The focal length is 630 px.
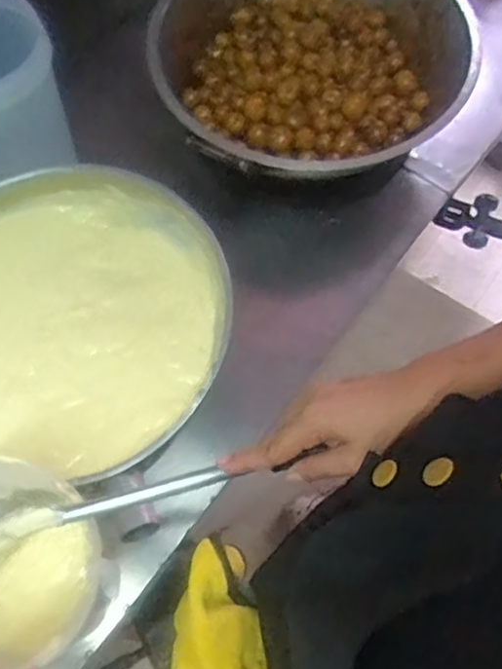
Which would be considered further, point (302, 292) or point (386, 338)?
point (386, 338)

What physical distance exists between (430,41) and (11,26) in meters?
0.544

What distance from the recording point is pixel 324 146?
0.806 meters

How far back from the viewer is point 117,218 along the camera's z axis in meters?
0.766

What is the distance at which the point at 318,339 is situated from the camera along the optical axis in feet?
2.662

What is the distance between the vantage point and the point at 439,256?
184.0 centimetres

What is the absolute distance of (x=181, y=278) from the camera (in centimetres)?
71.8

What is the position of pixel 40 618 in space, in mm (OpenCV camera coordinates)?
(-203, 275, 585)

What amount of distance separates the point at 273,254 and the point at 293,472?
1.397 feet

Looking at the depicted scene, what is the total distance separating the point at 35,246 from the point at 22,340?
0.407ft

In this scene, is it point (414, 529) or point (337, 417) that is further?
point (337, 417)

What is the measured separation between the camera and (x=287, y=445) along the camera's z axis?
44.1 centimetres

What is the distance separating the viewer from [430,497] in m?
0.300

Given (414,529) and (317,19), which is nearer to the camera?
(414,529)

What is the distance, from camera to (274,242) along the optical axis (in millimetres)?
839

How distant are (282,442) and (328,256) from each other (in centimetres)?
45.3

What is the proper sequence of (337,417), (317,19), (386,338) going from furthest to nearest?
(386,338)
(317,19)
(337,417)

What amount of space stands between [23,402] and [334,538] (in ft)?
1.374

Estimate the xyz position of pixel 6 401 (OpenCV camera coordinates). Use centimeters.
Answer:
(-25.5, 7.1, 64.0)

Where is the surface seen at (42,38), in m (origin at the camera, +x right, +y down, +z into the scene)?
(-0.229, -0.325, 0.690)

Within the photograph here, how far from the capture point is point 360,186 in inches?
34.41

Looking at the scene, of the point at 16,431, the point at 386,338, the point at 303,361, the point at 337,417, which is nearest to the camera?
the point at 337,417

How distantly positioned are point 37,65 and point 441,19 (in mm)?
527
